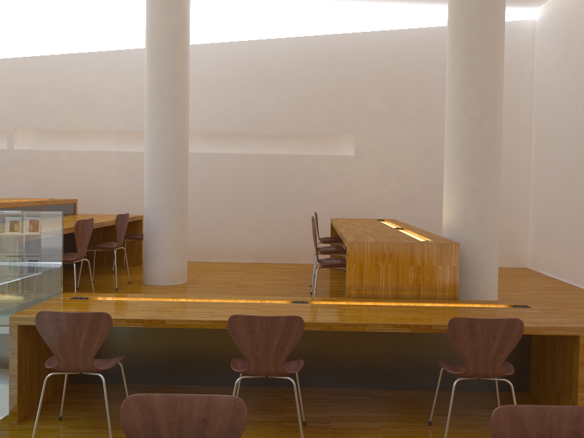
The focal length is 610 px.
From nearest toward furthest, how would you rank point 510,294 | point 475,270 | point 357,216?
point 475,270 < point 510,294 < point 357,216

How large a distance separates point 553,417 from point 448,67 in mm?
3331

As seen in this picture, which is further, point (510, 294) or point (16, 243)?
point (510, 294)

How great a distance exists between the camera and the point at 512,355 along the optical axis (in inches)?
161

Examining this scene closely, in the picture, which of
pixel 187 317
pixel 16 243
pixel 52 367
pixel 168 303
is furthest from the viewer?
pixel 16 243

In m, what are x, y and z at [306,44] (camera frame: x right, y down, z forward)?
(0.18, -2.20, 7.68)

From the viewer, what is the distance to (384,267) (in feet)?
13.6

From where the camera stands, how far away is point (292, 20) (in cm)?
779

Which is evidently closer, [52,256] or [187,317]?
[187,317]

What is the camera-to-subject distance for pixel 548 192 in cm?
710

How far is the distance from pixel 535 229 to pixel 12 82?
6.79m

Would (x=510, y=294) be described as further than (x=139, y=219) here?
No

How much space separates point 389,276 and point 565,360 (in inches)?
46.7

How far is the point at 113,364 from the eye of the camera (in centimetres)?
330

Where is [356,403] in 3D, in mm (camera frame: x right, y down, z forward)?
(403, 1149, 3855)

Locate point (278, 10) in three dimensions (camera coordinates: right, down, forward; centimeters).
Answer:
(-18, -266, 779)

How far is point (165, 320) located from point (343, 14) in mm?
5553

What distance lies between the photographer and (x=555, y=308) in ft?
16.7

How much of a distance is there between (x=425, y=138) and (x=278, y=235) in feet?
7.34

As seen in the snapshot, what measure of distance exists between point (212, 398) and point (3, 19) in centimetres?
757

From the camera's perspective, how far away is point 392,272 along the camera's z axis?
13.6 ft

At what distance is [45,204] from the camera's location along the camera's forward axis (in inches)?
253

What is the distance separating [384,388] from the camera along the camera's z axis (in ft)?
13.5
